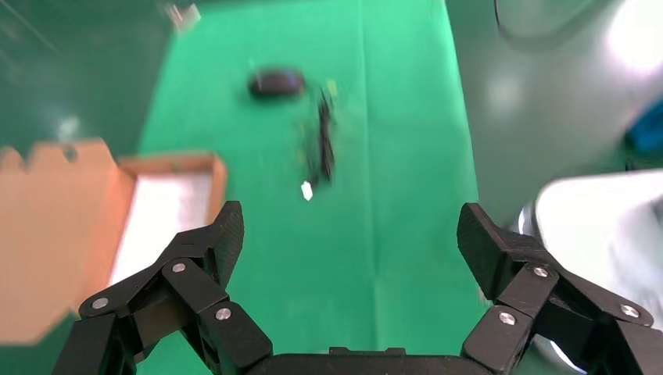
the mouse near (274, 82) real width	5 cm
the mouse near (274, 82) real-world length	10 cm
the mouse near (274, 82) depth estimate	57 cm
